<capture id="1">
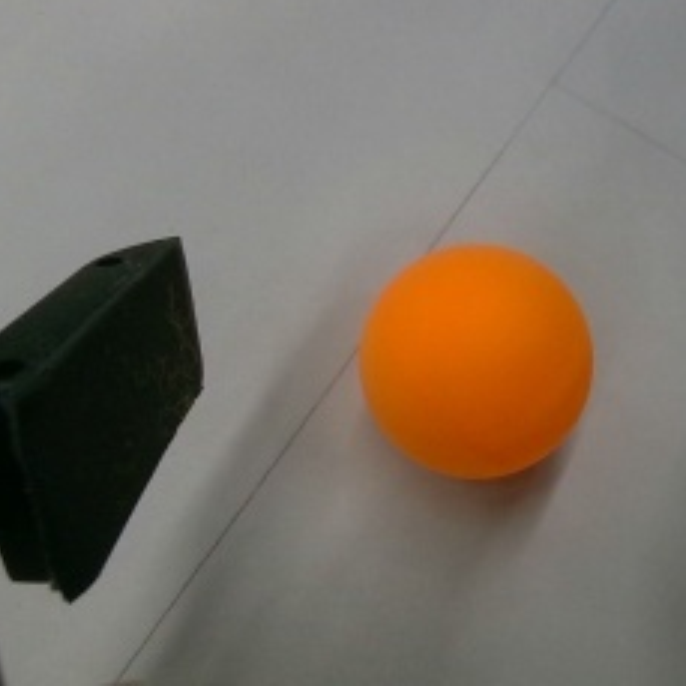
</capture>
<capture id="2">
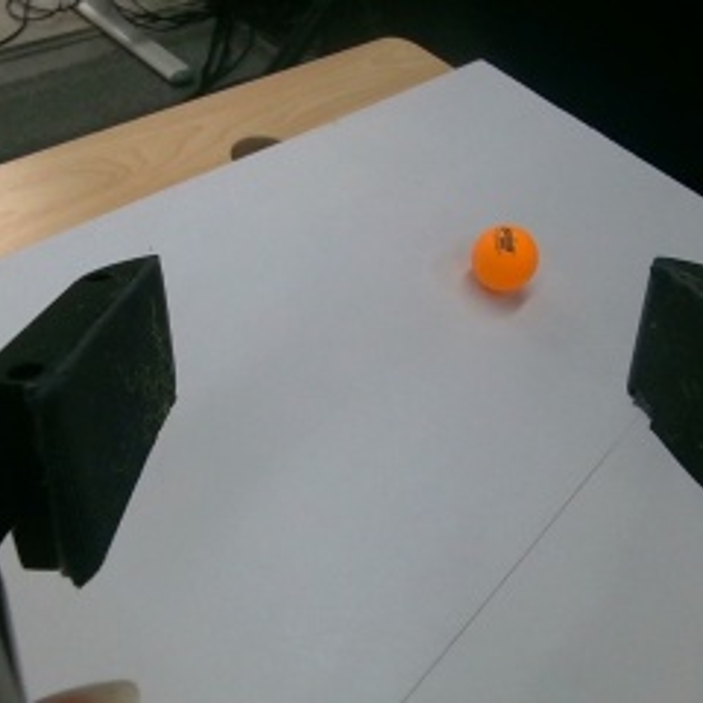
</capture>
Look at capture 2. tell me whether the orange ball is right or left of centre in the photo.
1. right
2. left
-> 1
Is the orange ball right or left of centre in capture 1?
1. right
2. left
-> 1
